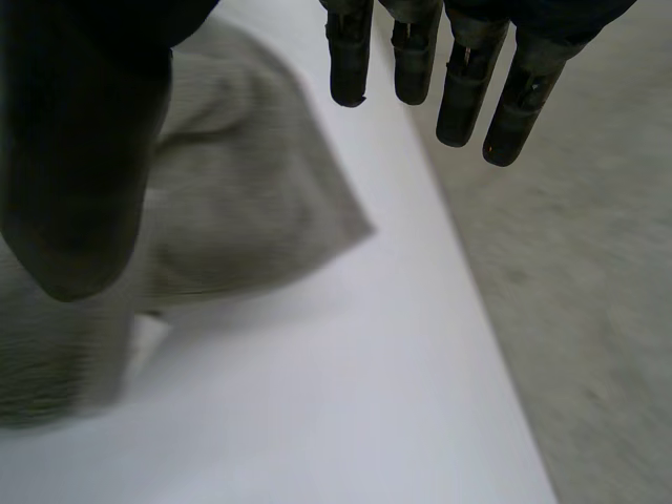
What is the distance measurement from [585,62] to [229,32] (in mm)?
520

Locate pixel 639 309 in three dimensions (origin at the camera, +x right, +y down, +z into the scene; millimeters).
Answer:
(430, 85, 572)

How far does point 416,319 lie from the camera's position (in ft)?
1.694

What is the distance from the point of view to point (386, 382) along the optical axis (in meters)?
0.422

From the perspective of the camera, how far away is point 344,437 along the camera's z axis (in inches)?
13.77

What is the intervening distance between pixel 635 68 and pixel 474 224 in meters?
0.312

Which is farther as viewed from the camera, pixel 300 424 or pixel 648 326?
pixel 648 326

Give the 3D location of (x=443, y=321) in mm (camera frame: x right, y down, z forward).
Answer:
(153, 101, 571)

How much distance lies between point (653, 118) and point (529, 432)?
498mm

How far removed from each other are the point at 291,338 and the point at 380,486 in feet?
0.498

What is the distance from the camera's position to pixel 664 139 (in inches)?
21.88

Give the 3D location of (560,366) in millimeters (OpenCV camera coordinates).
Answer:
(353, 183, 635)

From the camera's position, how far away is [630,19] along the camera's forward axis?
58.0 cm

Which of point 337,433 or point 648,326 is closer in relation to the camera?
point 337,433

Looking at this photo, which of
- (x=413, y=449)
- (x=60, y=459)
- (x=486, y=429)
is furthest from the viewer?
(x=486, y=429)

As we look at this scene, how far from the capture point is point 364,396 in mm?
389

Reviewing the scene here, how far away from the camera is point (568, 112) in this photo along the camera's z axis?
628 millimetres

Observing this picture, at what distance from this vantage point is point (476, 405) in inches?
21.71

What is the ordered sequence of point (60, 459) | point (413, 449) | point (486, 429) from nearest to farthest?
point (60, 459) → point (413, 449) → point (486, 429)

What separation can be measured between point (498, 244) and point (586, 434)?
314mm

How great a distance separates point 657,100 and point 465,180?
282 millimetres

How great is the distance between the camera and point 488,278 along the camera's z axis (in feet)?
2.317

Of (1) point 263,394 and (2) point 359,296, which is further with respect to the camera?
(2) point 359,296
